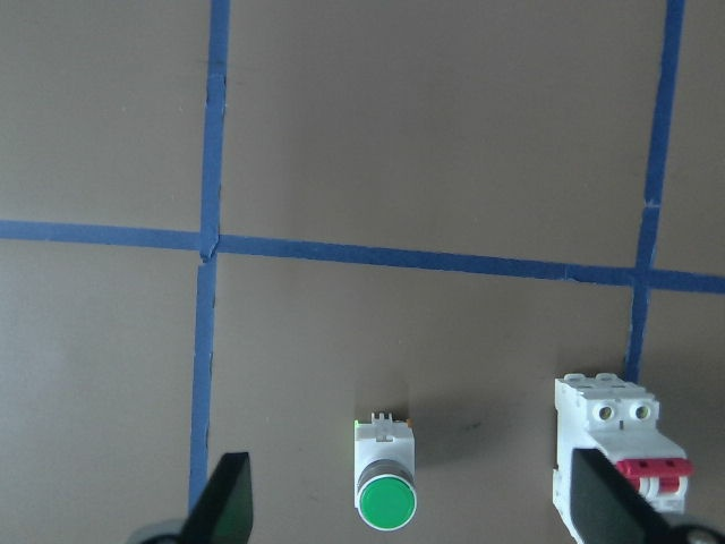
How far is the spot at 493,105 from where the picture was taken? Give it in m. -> 0.277 m
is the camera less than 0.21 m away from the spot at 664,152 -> Nope
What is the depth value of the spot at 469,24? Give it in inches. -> 10.7 in
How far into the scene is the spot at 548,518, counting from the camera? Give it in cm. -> 29.9 cm
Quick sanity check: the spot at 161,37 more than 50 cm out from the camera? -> Nope
